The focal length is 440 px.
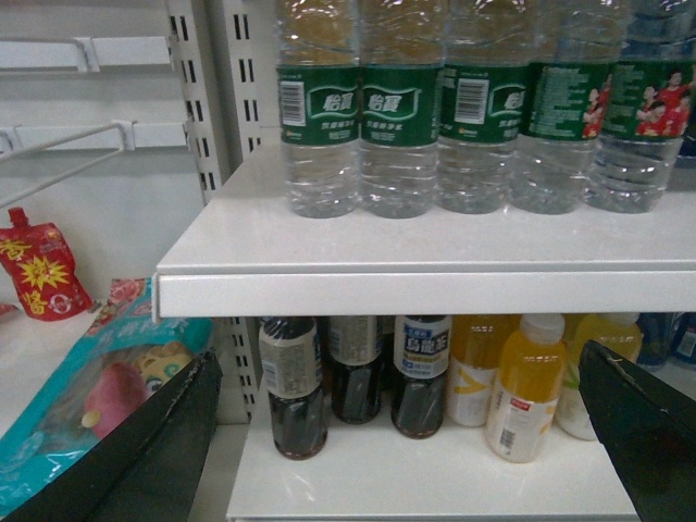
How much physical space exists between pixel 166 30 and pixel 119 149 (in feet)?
0.523

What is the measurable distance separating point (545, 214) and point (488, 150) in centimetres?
7.9

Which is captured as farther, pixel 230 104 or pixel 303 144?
pixel 230 104

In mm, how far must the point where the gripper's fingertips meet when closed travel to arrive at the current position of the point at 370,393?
440

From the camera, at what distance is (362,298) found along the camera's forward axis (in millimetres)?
298

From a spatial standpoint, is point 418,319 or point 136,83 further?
point 136,83

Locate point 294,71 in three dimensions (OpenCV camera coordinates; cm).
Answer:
(-4.5, -14.3, 30.8)

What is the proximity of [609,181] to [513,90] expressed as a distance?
0.394 feet

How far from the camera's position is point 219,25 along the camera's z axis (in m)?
0.549

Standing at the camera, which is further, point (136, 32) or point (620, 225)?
point (136, 32)

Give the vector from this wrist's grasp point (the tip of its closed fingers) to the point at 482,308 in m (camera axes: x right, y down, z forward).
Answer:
(0.077, 0.002, 0.201)

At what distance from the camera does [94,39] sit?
50.3 centimetres

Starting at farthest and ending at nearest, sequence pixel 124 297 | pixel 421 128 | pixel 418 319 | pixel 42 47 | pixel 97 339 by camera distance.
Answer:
pixel 124 297, pixel 97 339, pixel 42 47, pixel 418 319, pixel 421 128

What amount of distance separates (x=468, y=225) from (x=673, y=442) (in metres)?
0.285

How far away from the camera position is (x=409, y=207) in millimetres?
359

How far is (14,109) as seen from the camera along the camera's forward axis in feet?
1.824

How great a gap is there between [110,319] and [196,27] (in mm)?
415

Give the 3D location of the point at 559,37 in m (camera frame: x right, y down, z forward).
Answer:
(0.143, -0.166, 0.306)

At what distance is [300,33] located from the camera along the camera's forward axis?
300 mm

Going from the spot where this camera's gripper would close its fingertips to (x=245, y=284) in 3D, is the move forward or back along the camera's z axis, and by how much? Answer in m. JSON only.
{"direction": "forward", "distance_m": 0.195}

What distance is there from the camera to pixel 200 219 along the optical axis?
0.368 metres

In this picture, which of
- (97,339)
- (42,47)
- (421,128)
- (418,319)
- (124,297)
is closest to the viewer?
(421,128)

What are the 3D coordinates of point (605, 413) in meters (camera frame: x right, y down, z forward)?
(0.052, 0.030, 0.092)

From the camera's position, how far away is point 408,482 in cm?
48.0

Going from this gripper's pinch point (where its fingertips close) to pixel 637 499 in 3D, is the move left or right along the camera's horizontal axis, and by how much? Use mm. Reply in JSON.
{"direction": "right", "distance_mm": 46}

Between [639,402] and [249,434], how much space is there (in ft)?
1.714

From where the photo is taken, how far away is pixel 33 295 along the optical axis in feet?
2.095
